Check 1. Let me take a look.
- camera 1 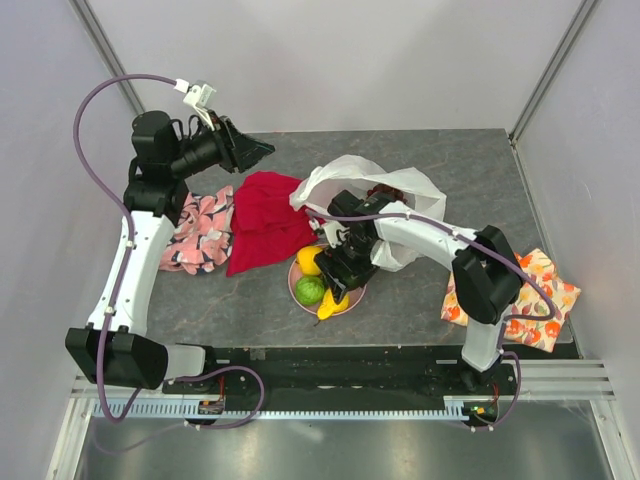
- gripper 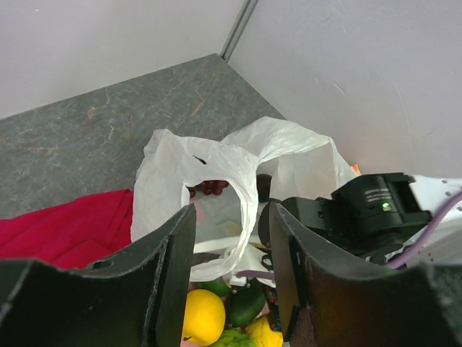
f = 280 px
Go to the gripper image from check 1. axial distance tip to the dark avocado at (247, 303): 5.2 cm
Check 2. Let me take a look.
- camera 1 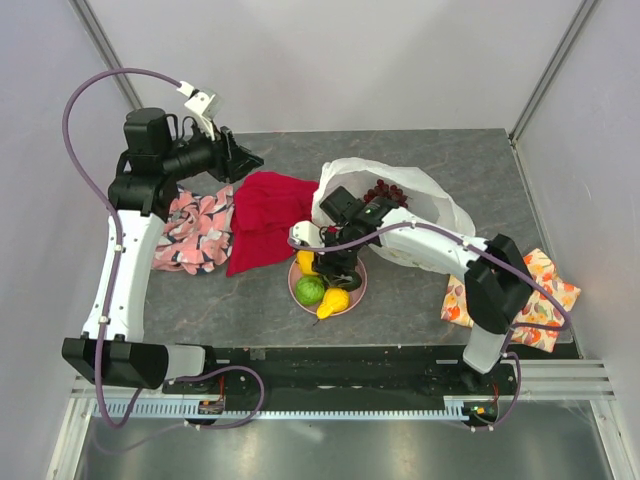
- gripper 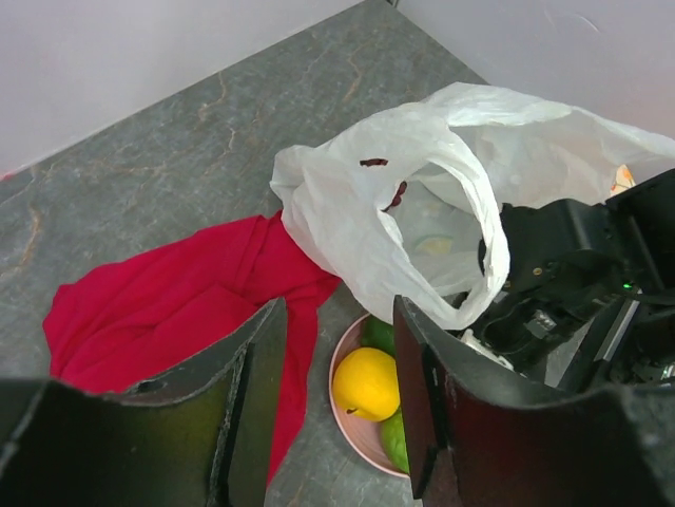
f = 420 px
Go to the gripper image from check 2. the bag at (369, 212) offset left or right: right: 2.4 cm
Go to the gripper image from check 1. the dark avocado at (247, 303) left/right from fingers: right: 2.2 cm
